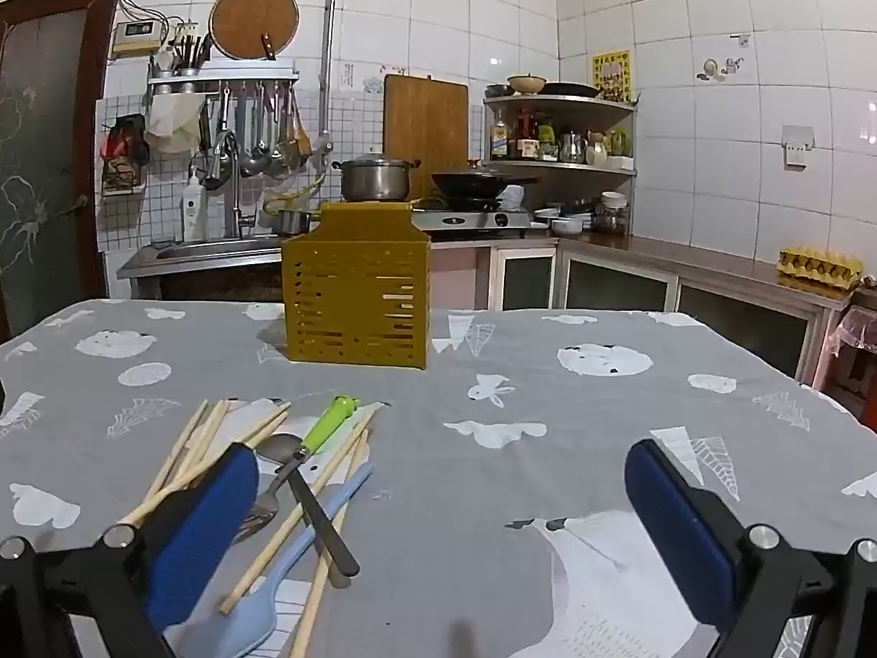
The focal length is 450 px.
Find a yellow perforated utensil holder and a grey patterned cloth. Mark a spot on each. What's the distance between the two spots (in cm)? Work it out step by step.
Yellow perforated utensil holder: pixel (355, 280), depth ≈ 44.1 cm
Grey patterned cloth: pixel (508, 625), depth ≈ 16.4 cm
Gap in the image plane ≈ 20.9 cm
Depth gap = 44.1 - 16.4 = 27.7 cm
Straight-line distance = sqrt(gap in the image plane^2 + depth gap^2) = sqrt(20.9^2 + 27.7^2) = 34.7 cm
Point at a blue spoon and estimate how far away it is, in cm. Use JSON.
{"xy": [219, 638], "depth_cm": 14.0}
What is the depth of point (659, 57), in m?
1.66
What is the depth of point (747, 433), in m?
0.31
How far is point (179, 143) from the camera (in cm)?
130.1
